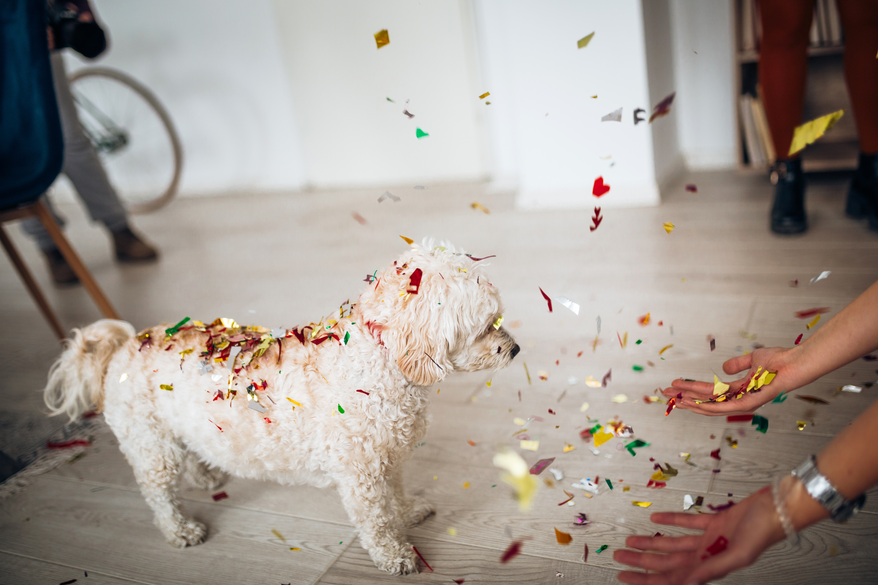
Of the bicycle tire at column 164, row 121 and the black ankle boot at column 788, row 198, the one in front from the camera's view is the black ankle boot.
As the crow flies, the black ankle boot at column 788, row 198 to the gray trousers at column 78, row 167 is 180 centimeters.
